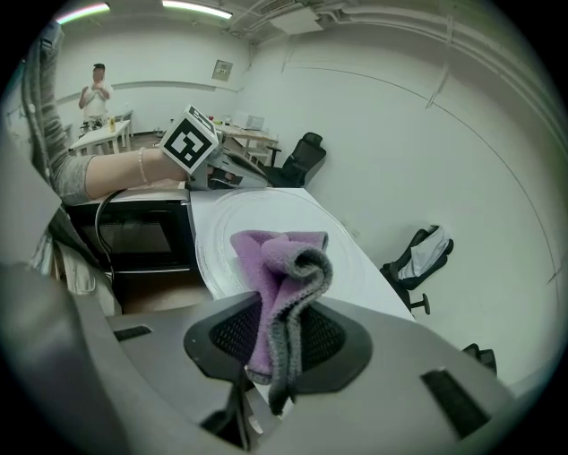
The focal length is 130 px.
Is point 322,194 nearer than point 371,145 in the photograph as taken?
No

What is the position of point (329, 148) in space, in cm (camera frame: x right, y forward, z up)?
(63.7, 170.0, 111.7)

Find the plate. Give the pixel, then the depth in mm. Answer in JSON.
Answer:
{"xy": [238, 223], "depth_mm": 186}

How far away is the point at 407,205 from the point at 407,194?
0.115m

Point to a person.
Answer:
(95,84)

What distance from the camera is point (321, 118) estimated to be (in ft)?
5.393

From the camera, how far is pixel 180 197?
188mm

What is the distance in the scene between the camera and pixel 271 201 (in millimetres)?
247

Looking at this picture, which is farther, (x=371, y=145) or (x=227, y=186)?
(x=371, y=145)

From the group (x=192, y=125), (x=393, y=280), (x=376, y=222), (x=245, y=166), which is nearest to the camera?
(x=192, y=125)

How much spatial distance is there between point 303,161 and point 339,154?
509 millimetres

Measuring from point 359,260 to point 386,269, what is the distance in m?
1.354

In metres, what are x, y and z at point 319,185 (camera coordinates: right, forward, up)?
(0.537, 1.973, 0.632)

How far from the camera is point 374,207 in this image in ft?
4.782

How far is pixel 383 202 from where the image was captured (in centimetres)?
135.8

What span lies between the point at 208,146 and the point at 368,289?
334 millimetres

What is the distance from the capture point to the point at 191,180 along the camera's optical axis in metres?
0.190

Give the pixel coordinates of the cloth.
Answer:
[283,268]

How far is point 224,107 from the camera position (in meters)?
3.128

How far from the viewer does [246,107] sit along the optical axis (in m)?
2.913
